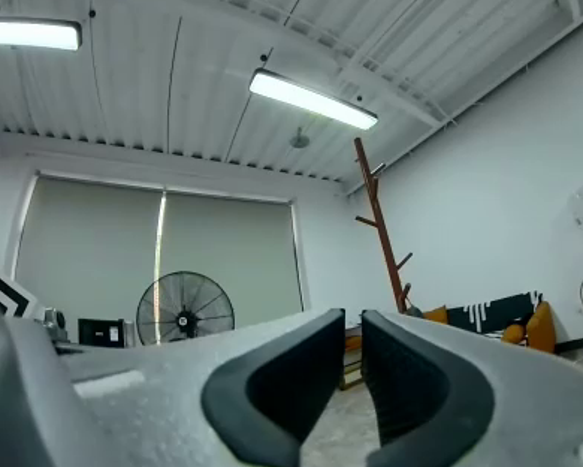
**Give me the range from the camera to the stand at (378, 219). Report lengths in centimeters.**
78.6 centimeters

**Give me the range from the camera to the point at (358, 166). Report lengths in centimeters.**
320.3 centimeters

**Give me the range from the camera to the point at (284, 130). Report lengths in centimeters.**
240.5 centimeters

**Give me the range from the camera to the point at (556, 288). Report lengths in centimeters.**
106.7 centimeters

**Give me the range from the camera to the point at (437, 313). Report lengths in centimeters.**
210.1 centimeters

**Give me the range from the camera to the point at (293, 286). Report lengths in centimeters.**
307.7 centimeters

